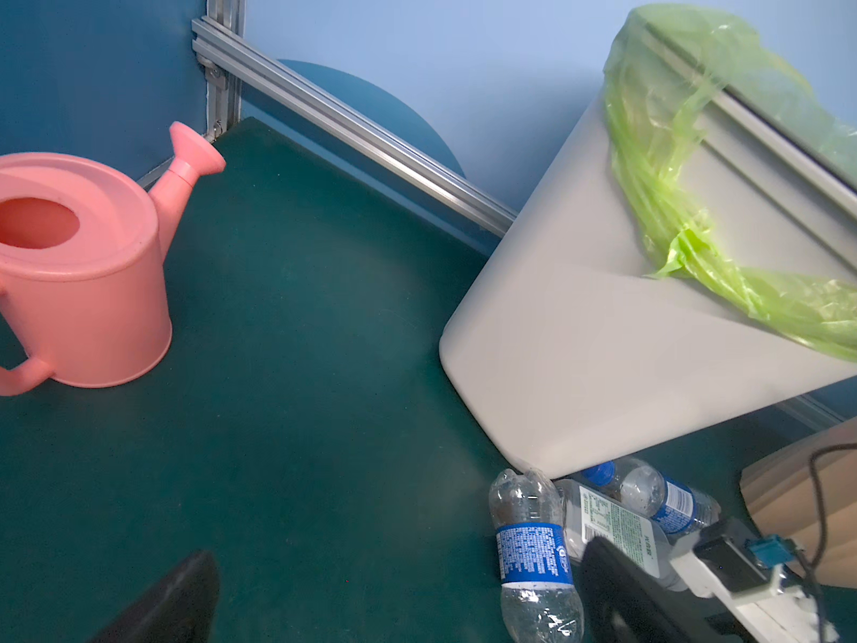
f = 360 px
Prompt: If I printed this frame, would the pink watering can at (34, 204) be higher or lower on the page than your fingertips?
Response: The pink watering can at (34, 204) is higher in the frame.

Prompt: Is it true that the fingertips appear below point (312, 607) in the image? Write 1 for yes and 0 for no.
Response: 0.

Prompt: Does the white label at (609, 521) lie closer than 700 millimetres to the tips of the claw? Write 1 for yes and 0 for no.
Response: 1

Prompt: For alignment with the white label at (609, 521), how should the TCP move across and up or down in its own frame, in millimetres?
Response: Shift 215 millimetres to the right and 206 millimetres down.

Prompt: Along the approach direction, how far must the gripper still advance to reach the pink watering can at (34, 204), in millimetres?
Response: It's 159 millimetres.

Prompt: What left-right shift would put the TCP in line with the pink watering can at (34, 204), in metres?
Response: From here, 0.200 metres to the left.

